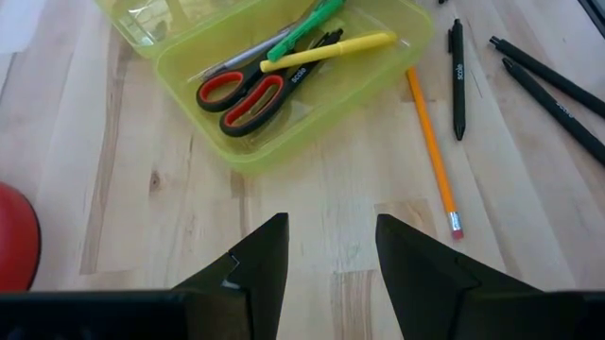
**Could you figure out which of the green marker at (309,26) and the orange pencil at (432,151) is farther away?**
the green marker

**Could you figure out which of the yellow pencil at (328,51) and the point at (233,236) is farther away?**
the yellow pencil at (328,51)

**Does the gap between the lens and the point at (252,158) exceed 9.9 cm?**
yep

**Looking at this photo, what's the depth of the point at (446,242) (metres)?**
0.230 m

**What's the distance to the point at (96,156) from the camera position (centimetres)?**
25.5 cm

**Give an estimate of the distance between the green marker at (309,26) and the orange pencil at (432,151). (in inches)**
6.6 in

